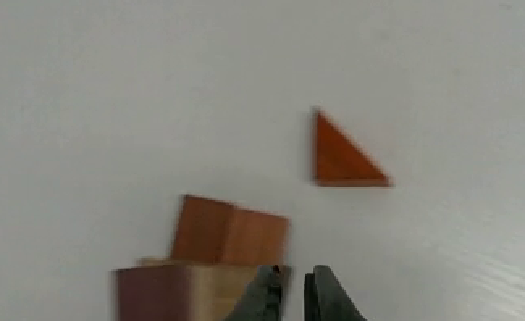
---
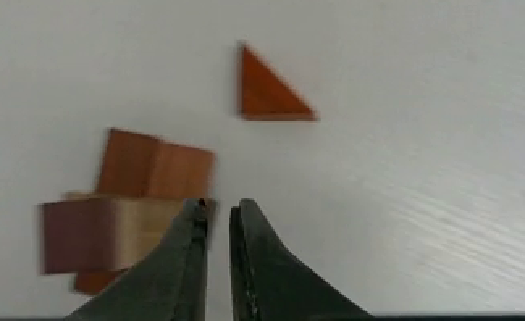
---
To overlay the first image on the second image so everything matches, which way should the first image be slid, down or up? up
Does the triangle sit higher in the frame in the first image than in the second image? no
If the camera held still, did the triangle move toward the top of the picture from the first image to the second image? yes
